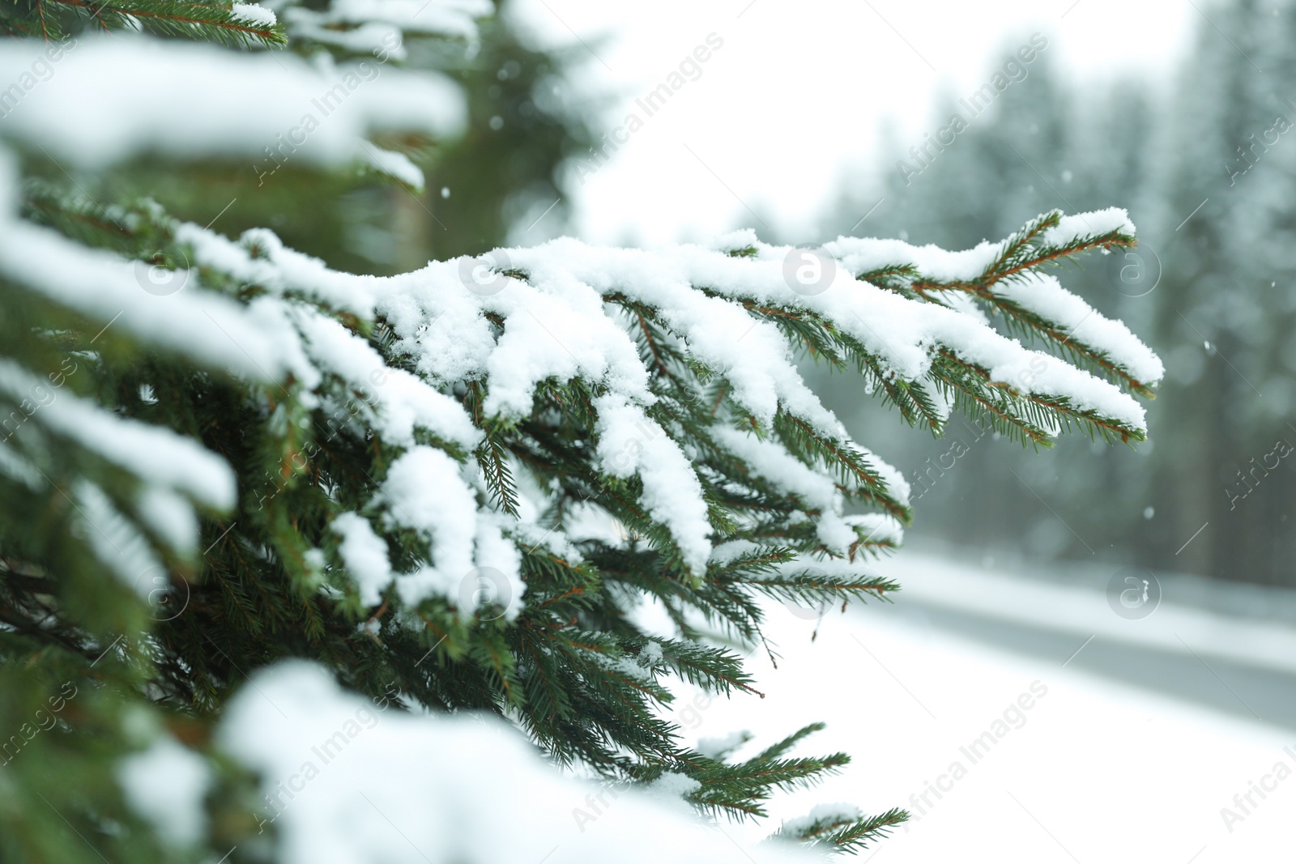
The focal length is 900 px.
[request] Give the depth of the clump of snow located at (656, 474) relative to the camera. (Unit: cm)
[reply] 60 centimetres
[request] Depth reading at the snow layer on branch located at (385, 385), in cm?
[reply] 54 centimetres
